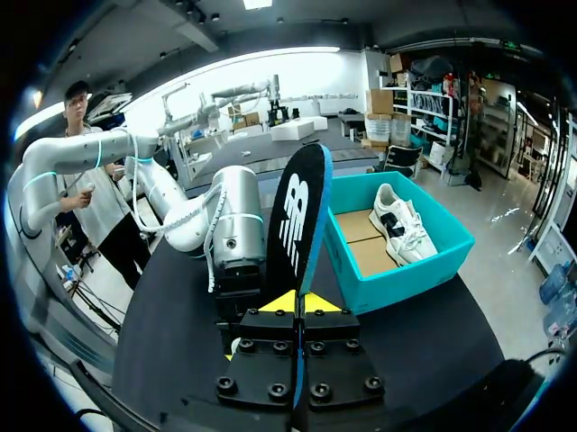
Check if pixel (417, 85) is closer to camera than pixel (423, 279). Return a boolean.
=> false
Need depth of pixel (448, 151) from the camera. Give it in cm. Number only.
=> 210.6
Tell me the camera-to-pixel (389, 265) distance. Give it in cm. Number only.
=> 43.6
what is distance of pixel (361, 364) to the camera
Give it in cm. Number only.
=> 5.5
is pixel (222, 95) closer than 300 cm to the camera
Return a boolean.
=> true
